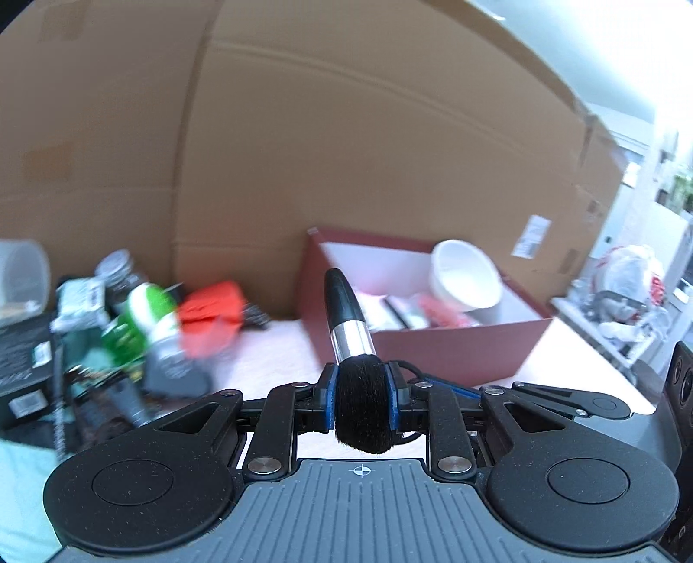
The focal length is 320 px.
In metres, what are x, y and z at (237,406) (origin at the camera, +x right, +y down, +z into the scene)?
(-0.035, 0.034, 0.086)

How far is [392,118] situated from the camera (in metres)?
0.344

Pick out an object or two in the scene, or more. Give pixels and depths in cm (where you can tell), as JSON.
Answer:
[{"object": "makeup brush", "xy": [349, 321], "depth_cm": 14.4}, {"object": "red box", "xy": [433, 347], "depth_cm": 29.0}, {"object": "black box", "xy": [24, 360]}, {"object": "clear tub", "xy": [22, 273]}, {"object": "orange-red packet", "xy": [212, 316], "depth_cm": 31.2}, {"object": "tall cardboard wall", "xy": [347, 152], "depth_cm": 34.9}]

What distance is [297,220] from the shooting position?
37.4 cm

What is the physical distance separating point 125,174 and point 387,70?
313mm

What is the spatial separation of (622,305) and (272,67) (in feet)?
2.979

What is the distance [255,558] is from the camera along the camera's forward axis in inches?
1.41

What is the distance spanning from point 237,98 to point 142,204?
6.01 inches

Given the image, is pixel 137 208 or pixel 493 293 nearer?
pixel 137 208

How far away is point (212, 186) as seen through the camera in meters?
0.312

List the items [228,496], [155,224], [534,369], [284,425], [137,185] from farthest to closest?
1. [534,369]
2. [155,224]
3. [137,185]
4. [284,425]
5. [228,496]

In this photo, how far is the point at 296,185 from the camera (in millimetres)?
349

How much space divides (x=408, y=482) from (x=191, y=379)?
258 mm

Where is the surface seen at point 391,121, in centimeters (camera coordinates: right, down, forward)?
(4.1, -20.4, 34.5)

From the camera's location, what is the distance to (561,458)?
5.4cm

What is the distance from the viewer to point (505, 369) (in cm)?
39.5

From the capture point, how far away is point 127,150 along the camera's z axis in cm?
24.8

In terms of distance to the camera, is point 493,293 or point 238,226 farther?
point 493,293
